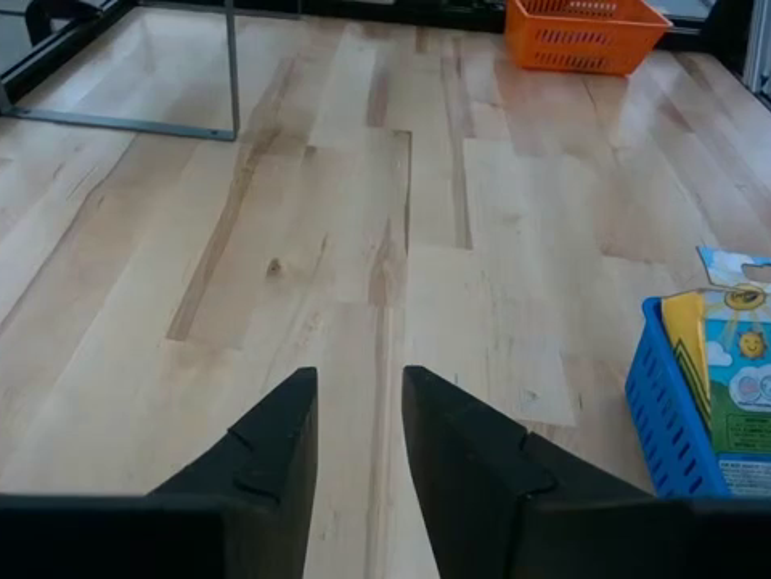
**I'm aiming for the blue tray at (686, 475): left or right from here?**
right

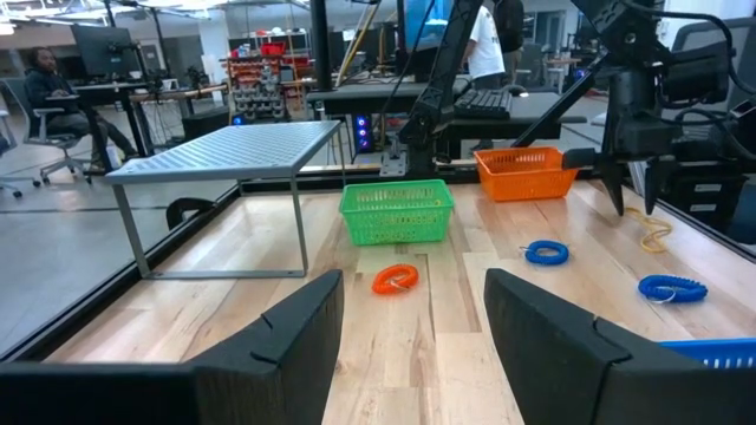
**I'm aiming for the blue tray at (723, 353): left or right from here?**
right

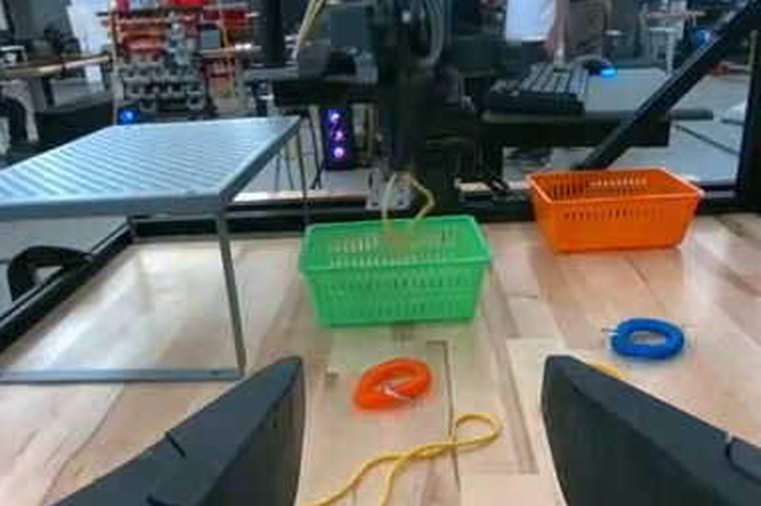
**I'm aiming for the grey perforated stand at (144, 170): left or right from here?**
left

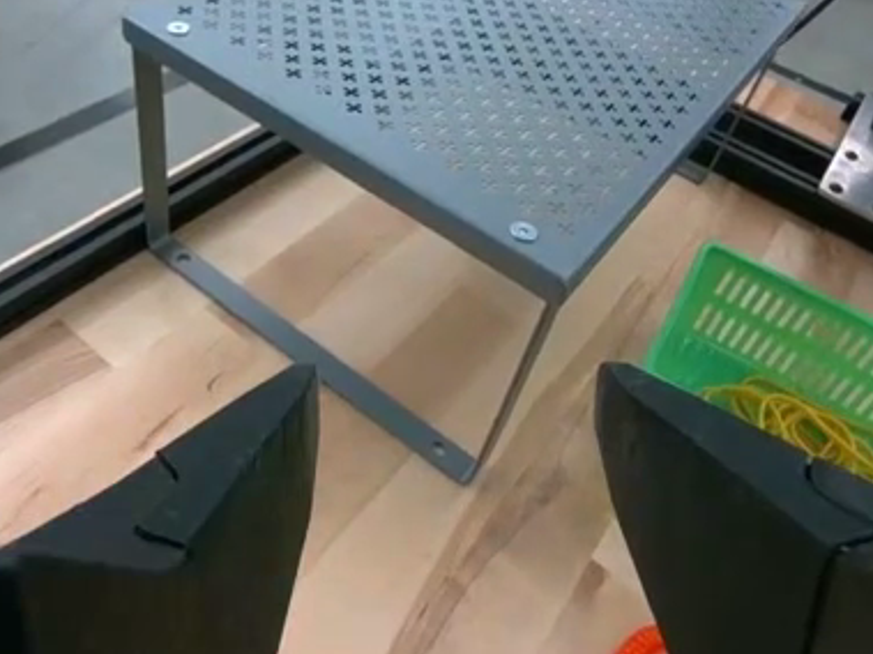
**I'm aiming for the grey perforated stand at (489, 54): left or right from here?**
right

